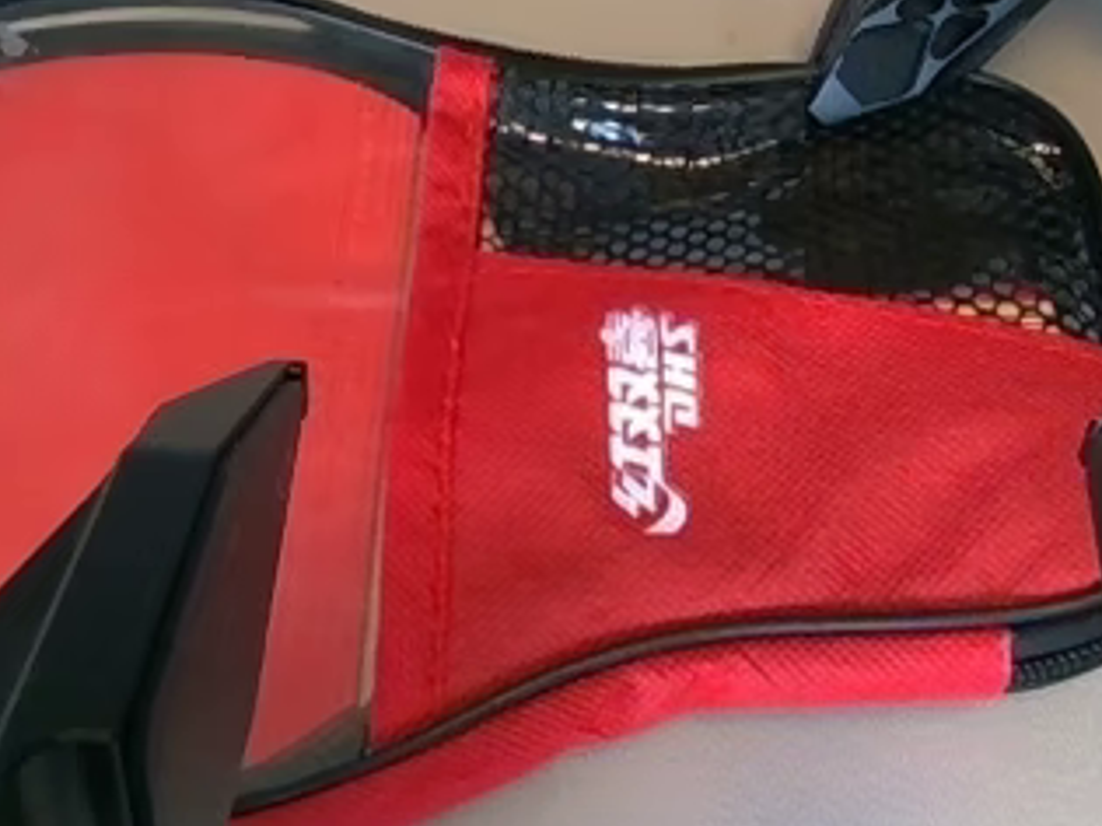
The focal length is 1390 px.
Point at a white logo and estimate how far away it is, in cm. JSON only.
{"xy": [655, 355], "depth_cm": 22.1}
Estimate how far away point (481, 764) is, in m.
0.20
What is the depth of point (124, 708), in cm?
8.0
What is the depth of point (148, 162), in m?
0.25
